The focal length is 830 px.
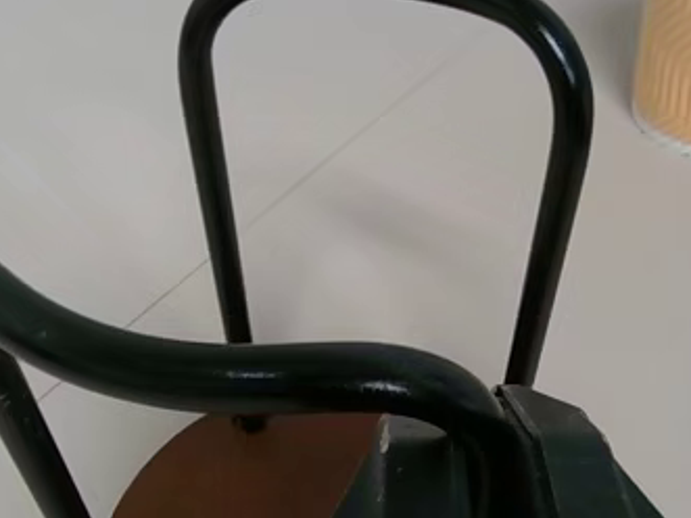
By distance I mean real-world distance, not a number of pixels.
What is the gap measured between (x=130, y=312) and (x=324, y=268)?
6.1 centimetres

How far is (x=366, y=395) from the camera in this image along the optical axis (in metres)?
0.07

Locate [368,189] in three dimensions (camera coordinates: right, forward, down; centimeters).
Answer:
(0.8, 29.2, -2.4)

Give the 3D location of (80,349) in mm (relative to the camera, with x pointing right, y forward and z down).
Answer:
(-23, 73, 8)

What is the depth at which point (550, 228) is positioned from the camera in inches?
4.94

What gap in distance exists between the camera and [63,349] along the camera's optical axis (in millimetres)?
73

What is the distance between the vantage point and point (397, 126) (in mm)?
318

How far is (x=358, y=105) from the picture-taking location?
32.7 cm

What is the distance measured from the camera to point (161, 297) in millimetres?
257

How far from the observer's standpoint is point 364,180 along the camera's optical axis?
0.29m

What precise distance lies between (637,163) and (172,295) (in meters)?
0.17

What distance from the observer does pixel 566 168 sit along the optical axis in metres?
0.12

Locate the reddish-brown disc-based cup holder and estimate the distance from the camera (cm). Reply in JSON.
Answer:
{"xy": [257, 364], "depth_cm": 7.1}

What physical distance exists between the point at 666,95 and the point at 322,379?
25.5 centimetres
